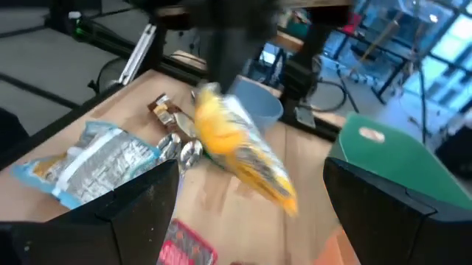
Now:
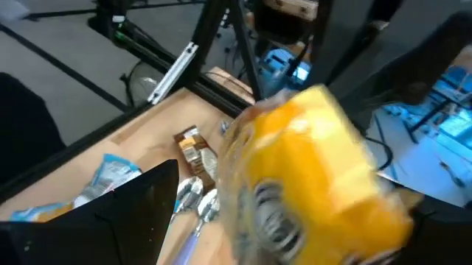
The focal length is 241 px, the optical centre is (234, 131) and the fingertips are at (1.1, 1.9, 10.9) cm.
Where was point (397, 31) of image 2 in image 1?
out of view
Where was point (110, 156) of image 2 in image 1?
[93, 122]
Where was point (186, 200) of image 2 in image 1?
[168, 149]
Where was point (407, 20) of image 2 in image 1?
out of view
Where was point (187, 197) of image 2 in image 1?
[169, 146]
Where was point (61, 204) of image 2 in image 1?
[56, 154]
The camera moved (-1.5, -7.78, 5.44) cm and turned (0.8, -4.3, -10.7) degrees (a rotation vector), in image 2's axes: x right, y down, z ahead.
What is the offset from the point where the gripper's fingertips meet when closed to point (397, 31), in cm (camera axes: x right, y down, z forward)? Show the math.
Same point in image 1: out of view, so can't triangulate
Estimated depth ≈ 10.4 cm
Right of the camera = (x − centre x) × depth / focal length = (397 − 234) × 10.4 / 241 = 7.0 cm
Down from the camera = (y − centre y) × depth / focal length = (31 − 131) × 10.4 / 241 = -4.3 cm
From the fingertips = (right, down, depth) − fingertips = (7.0, -4.3, 10.4) − (1.1, 1.9, 10.9) = (5.9, -6.2, -0.5) cm
Between the fingers? no
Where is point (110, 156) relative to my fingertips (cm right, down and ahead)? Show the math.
Same point in image 1: (93, 122)
Lens distortion: small
Corrected for the turn = (93, 122) rotated by (-0.8, 4.3, 10.7) degrees = (120, 102)
Parallax in y = 102 − 156 = -54 px
Pixels from centre = 102 − 131 = -29 px
Depth = (focal length × move down − pixels from centre × move ahead) / parallax = (241 × (-7.78) − (-29) × 5.44) / (-54) = (-1874.98 − (-157.76)) / (-54) = -1717.22 / (-54) = 31.8 cm
Right of the camera = (x − centre x) × depth / focal length = (110 − 234) × 31.8 / 241 = -16.4 cm
Down from the camera = (y − centre y) × depth / focal length = (156 − 131) × 31.8 / 241 = 3.3 cm
From the fingertips = (right, down, depth) − fingertips = (-16.4, 3.3, 31.8) − (1.1, 1.9, 10.9) = (-17.5, 1.4, 20.9) cm
Between the fingers? no
